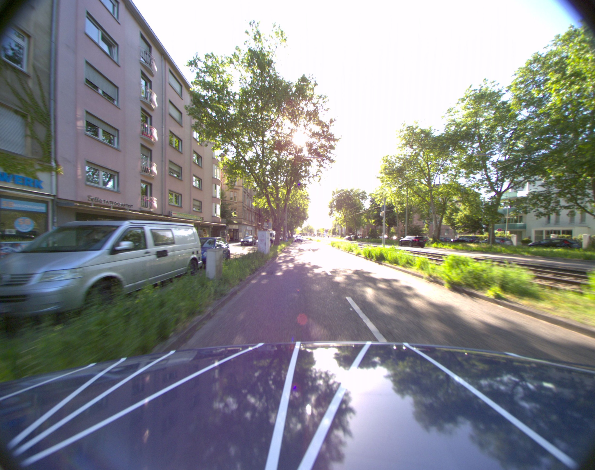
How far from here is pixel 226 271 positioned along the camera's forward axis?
298 inches

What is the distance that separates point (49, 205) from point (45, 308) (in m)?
11.0

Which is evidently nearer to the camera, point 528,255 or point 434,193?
point 528,255

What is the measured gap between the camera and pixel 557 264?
39.7ft

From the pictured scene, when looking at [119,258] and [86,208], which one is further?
[86,208]

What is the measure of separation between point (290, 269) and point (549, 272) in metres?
11.9

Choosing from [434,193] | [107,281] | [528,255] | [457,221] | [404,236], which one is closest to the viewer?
[107,281]

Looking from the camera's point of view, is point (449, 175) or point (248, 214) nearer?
point (449, 175)

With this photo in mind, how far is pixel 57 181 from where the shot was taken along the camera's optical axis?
34.3ft

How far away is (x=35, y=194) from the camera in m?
9.62

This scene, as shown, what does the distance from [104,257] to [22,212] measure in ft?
31.9

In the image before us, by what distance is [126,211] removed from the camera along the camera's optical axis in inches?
583

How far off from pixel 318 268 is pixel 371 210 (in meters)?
58.1

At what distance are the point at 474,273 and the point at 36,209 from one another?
1751 centimetres

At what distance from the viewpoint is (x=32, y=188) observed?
9479 mm

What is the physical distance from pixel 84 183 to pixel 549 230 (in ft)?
191

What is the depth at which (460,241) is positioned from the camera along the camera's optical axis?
106ft

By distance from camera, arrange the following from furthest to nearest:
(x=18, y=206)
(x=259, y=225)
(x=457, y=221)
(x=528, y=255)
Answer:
(x=259, y=225) → (x=457, y=221) → (x=528, y=255) → (x=18, y=206)

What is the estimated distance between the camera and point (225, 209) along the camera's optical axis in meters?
44.3

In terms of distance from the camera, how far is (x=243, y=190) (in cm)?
4700

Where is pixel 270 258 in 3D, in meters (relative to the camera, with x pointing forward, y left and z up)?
(13.31, 1.78, -1.37)

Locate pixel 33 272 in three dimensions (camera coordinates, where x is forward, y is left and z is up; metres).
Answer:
(3.50, 4.44, -0.58)

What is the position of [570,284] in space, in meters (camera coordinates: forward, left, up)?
(6.56, -8.53, -1.49)
